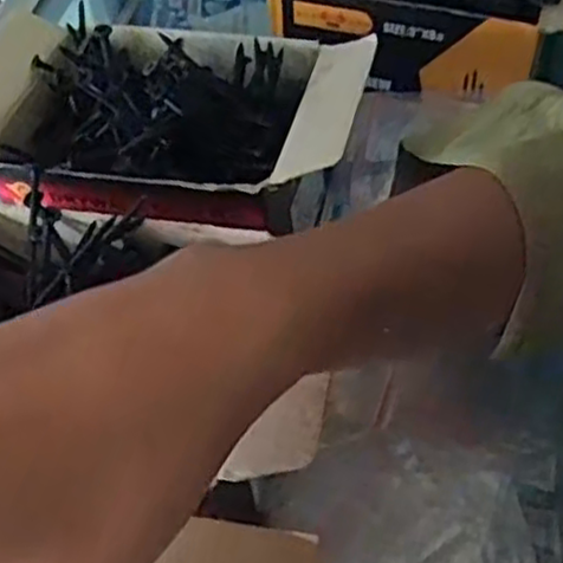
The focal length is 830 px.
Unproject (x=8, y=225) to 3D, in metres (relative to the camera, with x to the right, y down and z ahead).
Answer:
(-0.099, -0.021, 0.303)

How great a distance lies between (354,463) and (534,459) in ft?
0.220

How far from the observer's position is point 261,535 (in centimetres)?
22.0

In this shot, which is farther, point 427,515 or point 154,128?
point 154,128

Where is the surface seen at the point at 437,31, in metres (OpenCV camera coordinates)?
(0.074, -0.120, 0.388)

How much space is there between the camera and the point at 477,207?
0.814 feet

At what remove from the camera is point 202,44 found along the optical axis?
1.211 feet

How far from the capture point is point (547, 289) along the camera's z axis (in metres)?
0.278

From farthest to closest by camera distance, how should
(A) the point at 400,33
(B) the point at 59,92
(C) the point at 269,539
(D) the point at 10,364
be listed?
1. (A) the point at 400,33
2. (B) the point at 59,92
3. (C) the point at 269,539
4. (D) the point at 10,364

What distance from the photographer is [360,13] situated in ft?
1.309

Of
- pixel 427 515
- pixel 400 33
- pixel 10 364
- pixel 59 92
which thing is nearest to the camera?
pixel 10 364

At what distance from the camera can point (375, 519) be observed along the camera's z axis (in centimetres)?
27.9

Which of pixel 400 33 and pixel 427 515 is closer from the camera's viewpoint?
pixel 427 515

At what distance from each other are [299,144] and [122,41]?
125 mm

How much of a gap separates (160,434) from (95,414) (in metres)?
0.012

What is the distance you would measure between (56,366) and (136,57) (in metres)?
0.272

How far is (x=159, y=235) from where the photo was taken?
0.287 m

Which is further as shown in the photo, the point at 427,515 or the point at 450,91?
the point at 450,91

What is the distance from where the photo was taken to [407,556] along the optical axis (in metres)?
0.274

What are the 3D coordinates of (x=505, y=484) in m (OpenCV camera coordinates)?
(0.080, 0.072, 0.296)

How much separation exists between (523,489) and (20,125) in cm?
24.2

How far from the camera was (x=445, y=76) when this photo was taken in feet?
1.318

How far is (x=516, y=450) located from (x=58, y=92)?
23.4 cm
